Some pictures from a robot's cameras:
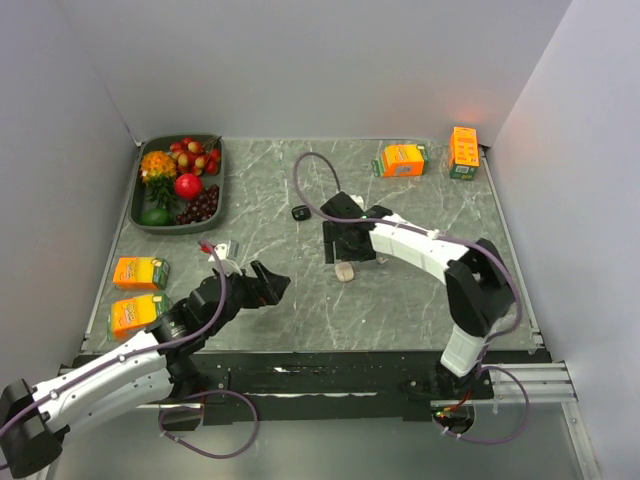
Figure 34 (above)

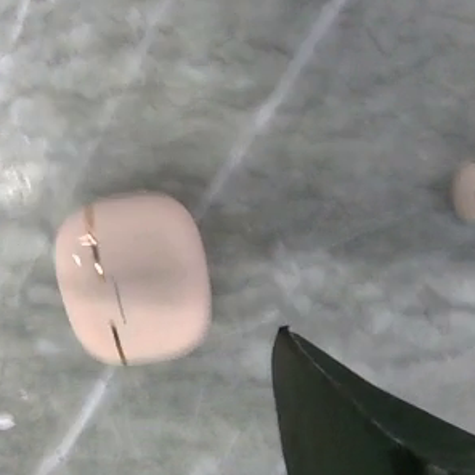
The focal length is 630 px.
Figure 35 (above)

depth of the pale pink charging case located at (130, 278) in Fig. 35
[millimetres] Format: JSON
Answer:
{"answer_mm": 184}
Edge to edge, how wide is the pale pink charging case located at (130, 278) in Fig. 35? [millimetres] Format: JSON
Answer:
{"answer_mm": 44}
